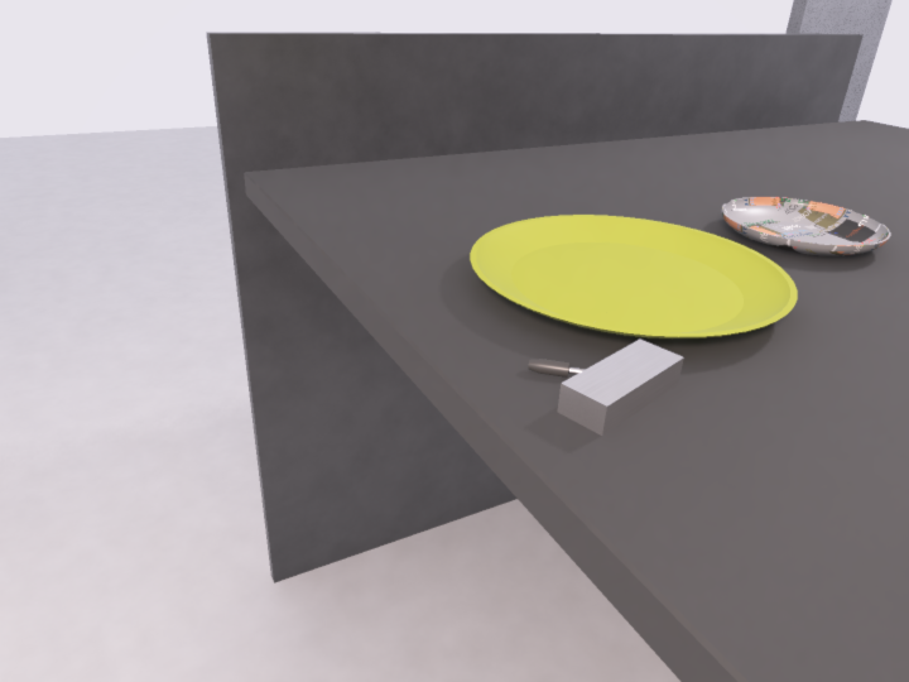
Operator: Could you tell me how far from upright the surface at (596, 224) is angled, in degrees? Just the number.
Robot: 60
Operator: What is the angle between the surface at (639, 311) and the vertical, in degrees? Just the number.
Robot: 90
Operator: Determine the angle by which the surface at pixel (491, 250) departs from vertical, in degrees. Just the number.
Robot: 62
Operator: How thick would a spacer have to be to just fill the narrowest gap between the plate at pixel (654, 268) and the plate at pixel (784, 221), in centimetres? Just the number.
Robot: 4
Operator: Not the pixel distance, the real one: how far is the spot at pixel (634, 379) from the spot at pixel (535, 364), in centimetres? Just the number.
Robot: 6
